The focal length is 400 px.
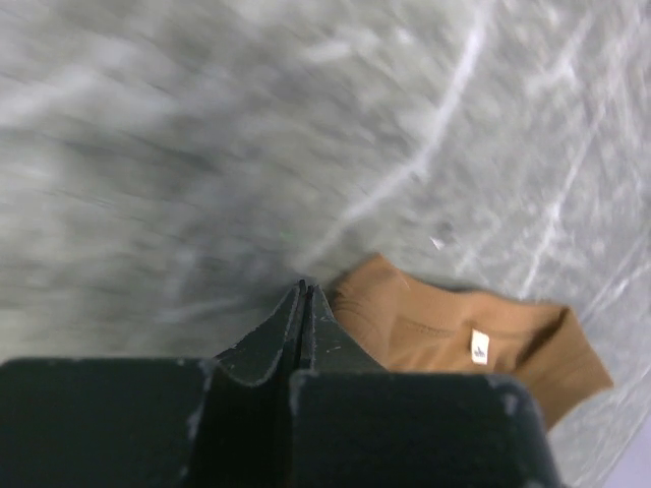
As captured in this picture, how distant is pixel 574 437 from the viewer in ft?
1.35

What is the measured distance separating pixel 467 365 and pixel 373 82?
0.531ft

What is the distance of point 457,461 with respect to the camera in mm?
29

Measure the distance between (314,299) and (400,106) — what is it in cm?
7.6

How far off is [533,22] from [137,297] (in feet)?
0.60

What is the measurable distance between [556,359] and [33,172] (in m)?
0.28

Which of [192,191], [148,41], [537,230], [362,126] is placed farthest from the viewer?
[537,230]

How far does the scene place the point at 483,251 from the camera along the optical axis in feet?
0.67

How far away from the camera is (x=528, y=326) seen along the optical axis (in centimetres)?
24.9

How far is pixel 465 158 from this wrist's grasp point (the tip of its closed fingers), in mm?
89

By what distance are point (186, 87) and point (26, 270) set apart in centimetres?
6.5

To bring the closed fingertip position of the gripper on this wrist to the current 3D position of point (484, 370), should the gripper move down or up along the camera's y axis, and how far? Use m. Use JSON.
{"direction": "down", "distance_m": 0.055}

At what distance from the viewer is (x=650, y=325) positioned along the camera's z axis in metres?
0.40

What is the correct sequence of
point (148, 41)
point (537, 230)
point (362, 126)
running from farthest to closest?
point (537, 230)
point (362, 126)
point (148, 41)

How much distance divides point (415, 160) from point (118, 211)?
10.7 cm

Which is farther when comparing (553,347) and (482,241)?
(553,347)

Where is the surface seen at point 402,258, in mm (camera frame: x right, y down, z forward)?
(34, 5, 175)

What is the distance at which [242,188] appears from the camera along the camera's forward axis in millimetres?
126

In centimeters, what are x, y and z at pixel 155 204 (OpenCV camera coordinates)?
(-4.9, -1.2, 11.4)

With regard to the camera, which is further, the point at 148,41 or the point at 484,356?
the point at 484,356

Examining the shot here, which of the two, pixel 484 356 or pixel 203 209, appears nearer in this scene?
pixel 203 209

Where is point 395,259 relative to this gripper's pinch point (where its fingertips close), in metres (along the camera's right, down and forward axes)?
(0.037, -0.012, 0.024)

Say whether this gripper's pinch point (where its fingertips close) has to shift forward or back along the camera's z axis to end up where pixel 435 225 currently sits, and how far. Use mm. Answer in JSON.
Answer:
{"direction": "forward", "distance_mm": 28}

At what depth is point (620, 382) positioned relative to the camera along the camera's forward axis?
42.1cm

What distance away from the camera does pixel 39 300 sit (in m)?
0.11

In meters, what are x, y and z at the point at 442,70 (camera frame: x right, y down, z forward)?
(0.044, -0.065, 0.147)

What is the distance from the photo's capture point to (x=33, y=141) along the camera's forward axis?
0.310 feet
